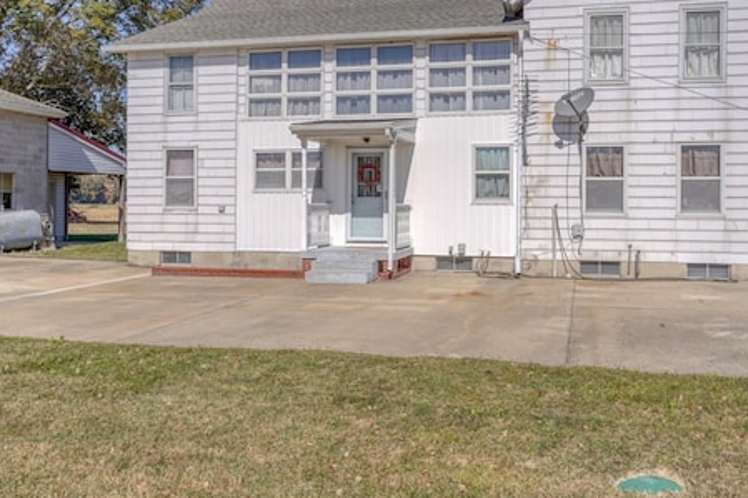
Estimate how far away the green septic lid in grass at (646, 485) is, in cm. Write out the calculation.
Edges: (617, 484), (682, 489)
Physical span ≈ 37.1 cm
Apparent span = √((682 − 617)² + (489 − 484)²) = 65 px
Focal length ≈ 590 px
Distance = focal length × physical span ÷ apparent span = 590 × 37.1 ÷ 65 = 336.8 cm
